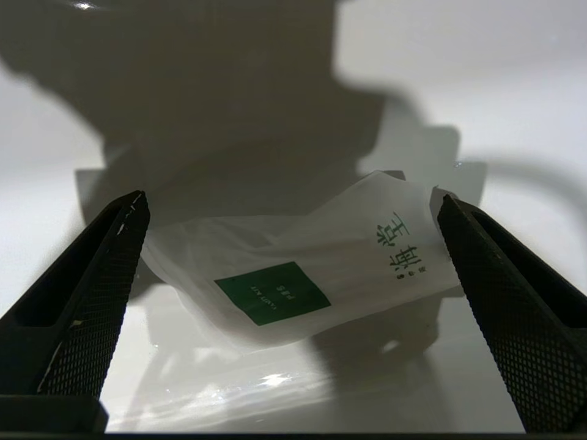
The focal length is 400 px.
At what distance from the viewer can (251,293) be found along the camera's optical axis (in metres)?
0.117

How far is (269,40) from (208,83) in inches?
0.82

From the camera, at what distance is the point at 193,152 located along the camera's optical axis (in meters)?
0.120

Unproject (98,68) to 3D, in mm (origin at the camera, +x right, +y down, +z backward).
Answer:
(-54, -42, -106)

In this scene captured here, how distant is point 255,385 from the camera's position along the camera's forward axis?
16.3cm

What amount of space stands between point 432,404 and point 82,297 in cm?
15.0

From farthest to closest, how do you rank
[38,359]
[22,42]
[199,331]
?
[199,331] > [22,42] > [38,359]

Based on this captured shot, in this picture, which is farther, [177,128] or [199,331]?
[199,331]

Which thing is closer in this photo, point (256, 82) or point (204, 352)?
point (256, 82)

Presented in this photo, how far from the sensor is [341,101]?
120mm

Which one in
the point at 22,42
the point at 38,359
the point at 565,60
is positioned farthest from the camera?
the point at 565,60

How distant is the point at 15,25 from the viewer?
3.92 inches

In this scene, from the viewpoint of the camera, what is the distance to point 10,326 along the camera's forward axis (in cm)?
6.8

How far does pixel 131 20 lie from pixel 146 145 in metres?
0.034

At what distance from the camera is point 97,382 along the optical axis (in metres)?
0.083

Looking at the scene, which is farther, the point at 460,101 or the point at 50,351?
the point at 460,101

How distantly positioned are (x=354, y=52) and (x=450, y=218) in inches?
2.19

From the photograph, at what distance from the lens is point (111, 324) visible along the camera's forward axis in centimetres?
9.0

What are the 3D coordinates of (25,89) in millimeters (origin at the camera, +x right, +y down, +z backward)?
(-75, -37, -107)

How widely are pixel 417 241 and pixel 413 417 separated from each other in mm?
97

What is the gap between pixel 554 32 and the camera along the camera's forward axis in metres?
0.118

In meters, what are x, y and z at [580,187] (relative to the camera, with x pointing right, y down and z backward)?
(0.098, -0.011, -0.141)

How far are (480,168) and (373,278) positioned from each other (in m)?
0.053
